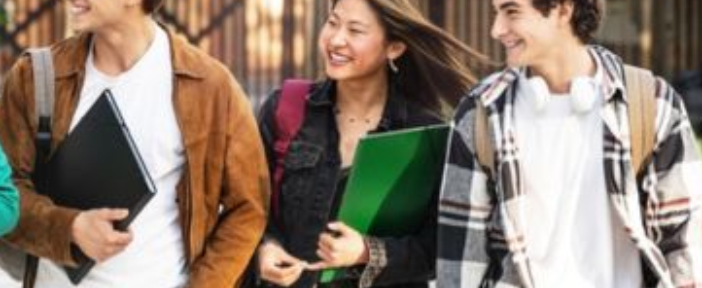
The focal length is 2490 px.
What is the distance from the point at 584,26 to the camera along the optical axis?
5.35 m

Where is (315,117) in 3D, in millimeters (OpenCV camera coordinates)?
(-83, -62, 5900)

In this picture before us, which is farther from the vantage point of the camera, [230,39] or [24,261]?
[230,39]

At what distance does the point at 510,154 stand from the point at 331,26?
822mm

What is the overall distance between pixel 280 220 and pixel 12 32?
33.7 meters

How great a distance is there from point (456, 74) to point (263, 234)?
629mm

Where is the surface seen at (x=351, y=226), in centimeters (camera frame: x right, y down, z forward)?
(0, 19, 573)

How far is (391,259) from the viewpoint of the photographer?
5749mm

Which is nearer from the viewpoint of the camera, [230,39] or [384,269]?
[384,269]

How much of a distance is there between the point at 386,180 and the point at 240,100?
1.40 feet

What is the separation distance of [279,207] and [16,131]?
722 mm

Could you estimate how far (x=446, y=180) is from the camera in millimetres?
5409

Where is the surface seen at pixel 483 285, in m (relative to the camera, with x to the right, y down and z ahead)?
(0.28, 0.30, 5.36)

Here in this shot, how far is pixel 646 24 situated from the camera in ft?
133

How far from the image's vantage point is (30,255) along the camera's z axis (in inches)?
215

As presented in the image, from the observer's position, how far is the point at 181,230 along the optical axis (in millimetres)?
5420

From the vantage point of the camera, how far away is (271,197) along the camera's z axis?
19.3 feet

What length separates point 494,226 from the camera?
5320 millimetres

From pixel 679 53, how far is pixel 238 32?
727 centimetres

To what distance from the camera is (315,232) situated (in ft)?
19.0

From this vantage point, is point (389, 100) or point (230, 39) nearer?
point (389, 100)
